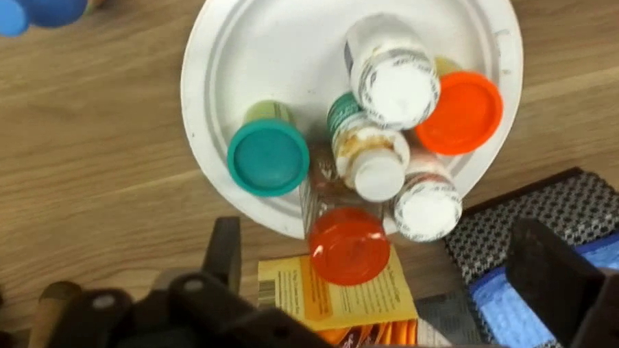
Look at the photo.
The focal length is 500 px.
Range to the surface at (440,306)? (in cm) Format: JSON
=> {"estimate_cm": 43.7}
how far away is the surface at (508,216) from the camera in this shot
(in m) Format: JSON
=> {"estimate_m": 0.368}
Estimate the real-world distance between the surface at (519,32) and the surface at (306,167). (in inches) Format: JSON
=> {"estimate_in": 6.5}
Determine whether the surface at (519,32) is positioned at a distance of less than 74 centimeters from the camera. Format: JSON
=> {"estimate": true}
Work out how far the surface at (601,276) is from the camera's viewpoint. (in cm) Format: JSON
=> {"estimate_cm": 12.7}
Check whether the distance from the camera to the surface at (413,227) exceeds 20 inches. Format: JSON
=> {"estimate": false}
